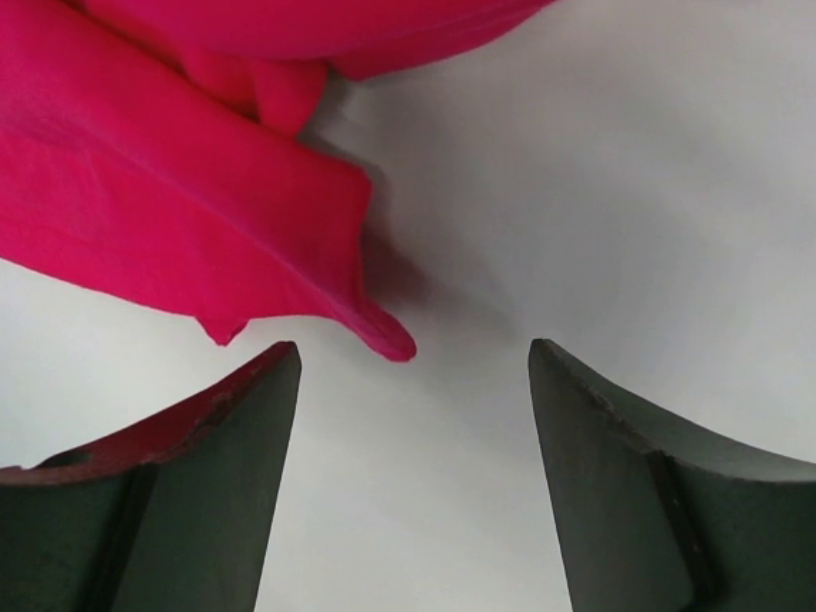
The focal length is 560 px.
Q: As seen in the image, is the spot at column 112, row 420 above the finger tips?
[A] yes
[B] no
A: [B] no
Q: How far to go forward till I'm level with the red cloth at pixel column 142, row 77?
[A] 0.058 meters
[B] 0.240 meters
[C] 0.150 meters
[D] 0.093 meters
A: [A] 0.058 meters
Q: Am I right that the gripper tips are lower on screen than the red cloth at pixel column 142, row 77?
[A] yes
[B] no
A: [A] yes
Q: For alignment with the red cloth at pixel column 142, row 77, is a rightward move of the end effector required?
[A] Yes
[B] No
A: [B] No
